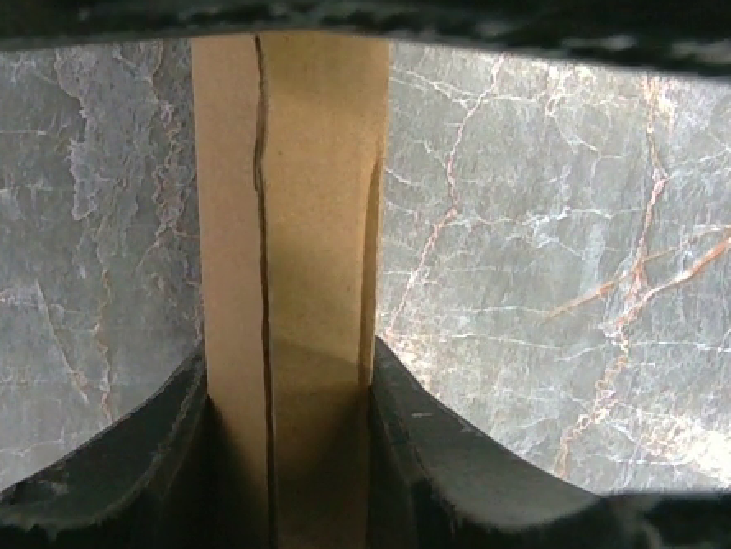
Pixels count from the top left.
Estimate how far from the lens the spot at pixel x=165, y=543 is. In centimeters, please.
The spot at pixel x=165, y=543 sits about 7.0 cm away.
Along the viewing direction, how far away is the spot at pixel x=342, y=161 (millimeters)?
I'd estimate 96 mm.
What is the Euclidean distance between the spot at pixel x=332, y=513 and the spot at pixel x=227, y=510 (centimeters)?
That's roughly 1.7 cm.
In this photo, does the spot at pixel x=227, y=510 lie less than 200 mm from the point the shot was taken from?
yes
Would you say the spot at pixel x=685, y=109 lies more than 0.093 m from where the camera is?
yes
